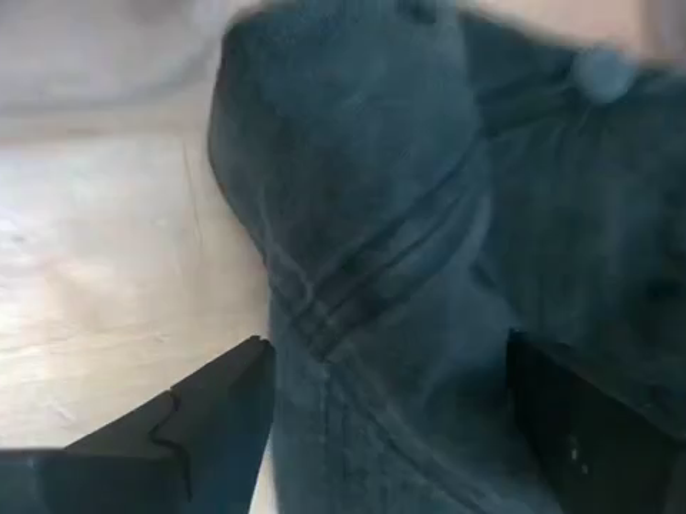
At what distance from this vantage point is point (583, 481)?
77 mm

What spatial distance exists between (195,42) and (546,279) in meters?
0.118

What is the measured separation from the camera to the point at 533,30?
0.141m

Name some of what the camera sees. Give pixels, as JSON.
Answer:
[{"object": "dark cap", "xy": [458, 244]}]

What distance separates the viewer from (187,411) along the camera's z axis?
0.067 m

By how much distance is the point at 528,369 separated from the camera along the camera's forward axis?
0.308ft

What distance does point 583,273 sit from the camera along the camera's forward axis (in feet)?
0.458

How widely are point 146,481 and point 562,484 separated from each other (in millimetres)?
72

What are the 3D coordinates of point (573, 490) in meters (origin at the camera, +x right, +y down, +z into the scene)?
(0.041, 0.041, 0.080)

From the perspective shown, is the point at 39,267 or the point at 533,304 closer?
the point at 39,267

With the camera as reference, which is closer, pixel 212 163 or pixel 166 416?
pixel 166 416

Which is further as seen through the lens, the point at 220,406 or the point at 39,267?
the point at 39,267

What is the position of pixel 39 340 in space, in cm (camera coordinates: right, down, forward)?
(-7.7, 2.1, 11.6)

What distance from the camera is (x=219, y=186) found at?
0.121 meters

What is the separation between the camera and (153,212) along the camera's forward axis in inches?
4.71

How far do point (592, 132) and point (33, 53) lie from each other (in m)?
0.155

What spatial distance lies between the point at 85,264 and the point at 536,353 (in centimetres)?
10.8

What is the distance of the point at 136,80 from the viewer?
0.115m
